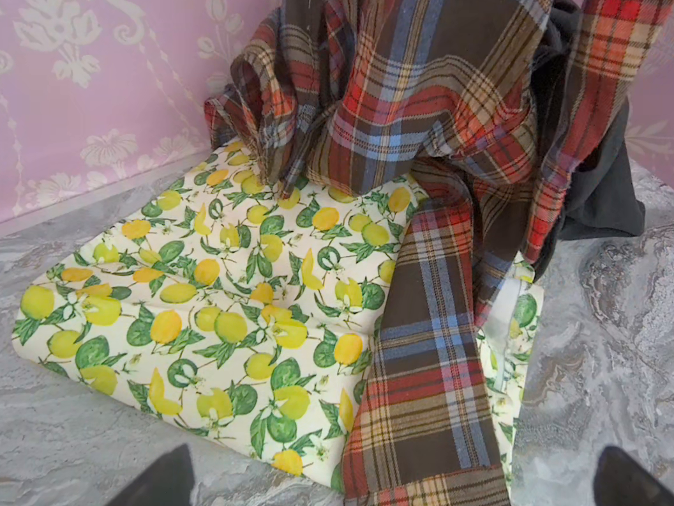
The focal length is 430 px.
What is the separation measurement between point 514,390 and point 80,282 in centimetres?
33.5

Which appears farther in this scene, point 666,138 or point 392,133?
point 666,138

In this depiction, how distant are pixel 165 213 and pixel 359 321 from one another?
21.8 cm

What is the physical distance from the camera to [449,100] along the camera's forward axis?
23.6 centimetres

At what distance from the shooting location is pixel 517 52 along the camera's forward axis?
8.13 inches

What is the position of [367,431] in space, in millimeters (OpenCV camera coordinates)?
(23, 115, 306)

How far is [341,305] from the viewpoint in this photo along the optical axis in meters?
0.343

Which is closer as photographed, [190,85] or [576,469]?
[576,469]

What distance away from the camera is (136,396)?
0.327m

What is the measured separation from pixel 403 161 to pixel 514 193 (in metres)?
0.084

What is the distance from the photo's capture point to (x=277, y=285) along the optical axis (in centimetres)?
37.4

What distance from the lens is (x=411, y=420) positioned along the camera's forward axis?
0.303 m

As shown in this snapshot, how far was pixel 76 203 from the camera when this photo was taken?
46.2cm

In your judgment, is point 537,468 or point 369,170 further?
point 537,468

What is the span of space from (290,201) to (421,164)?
12.1 centimetres

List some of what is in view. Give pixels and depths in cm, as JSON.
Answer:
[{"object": "plaid shirt", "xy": [421, 69], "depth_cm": 22.7}, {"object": "lemon-print cloth", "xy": [210, 306], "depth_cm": 34.0}]

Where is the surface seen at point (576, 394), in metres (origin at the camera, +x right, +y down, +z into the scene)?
(0.206, 0.114, 0.353)

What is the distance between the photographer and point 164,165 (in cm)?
51.3
